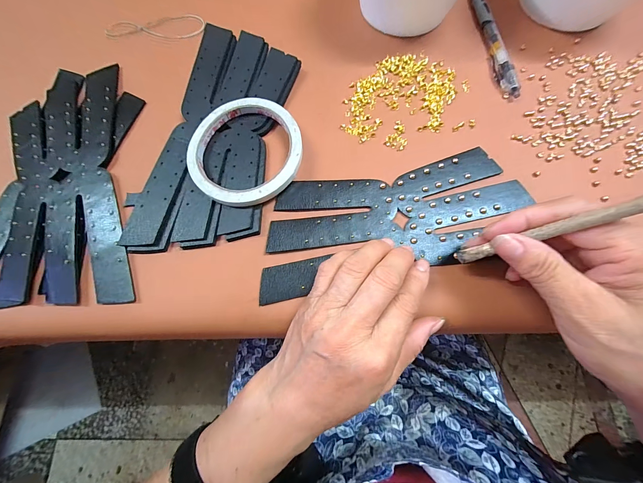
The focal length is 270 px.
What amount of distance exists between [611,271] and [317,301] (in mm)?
152

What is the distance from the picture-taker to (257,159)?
0.229m

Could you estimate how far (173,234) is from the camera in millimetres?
214

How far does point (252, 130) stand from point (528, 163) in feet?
0.775

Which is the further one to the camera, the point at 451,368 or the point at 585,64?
the point at 451,368

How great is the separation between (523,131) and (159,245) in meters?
0.320

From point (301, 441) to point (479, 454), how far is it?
0.128 m

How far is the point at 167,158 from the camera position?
0.231 meters

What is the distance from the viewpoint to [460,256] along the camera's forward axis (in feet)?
0.603

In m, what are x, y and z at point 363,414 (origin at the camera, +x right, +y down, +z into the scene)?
(0.040, 0.165, 0.261)

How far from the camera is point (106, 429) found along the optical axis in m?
0.914

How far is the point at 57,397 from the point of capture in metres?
1.032

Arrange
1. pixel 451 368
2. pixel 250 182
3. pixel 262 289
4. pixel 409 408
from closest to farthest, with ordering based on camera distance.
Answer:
1. pixel 262 289
2. pixel 250 182
3. pixel 409 408
4. pixel 451 368

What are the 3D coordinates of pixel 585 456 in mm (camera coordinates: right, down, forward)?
(172, 140, 179)

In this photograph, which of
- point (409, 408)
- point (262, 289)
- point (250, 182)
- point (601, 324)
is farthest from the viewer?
point (409, 408)

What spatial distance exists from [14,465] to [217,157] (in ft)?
4.631

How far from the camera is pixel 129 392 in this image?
950 millimetres

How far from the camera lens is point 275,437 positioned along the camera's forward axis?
16.8 cm

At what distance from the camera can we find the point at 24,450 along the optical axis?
3.035 ft

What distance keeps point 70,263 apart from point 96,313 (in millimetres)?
44

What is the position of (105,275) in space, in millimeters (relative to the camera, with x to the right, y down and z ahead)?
(-165, 26, 209)

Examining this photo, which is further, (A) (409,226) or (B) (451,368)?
(B) (451,368)

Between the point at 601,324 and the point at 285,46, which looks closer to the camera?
the point at 601,324
